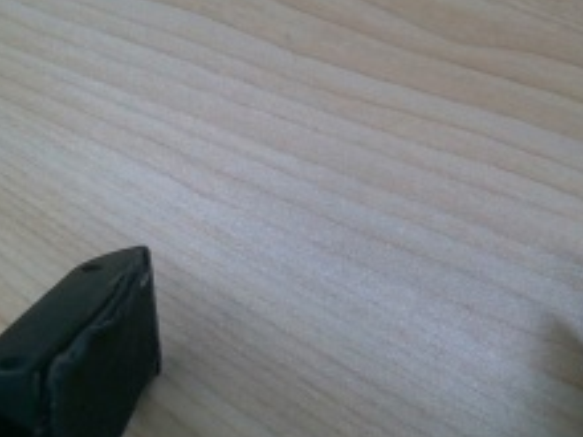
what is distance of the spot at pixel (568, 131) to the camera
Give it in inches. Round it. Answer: About 5 in
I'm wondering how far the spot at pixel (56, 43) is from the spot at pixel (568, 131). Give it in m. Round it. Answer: About 0.12 m
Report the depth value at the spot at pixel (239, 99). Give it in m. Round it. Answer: About 0.14 m
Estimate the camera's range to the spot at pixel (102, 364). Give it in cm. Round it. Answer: About 7 cm
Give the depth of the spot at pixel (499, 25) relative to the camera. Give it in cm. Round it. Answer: About 14 cm
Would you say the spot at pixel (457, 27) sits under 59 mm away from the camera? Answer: No
